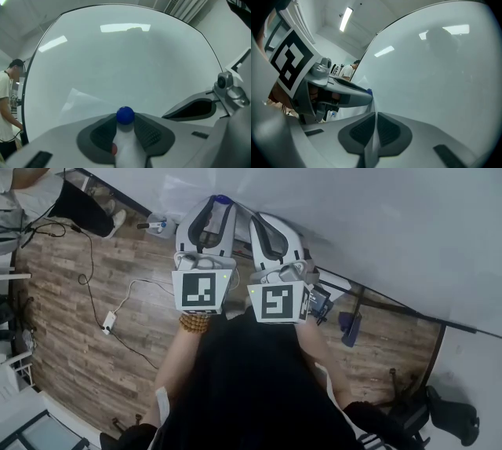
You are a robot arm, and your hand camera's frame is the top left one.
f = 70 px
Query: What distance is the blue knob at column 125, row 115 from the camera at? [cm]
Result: 9.9 cm.
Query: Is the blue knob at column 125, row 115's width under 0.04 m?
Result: Yes.
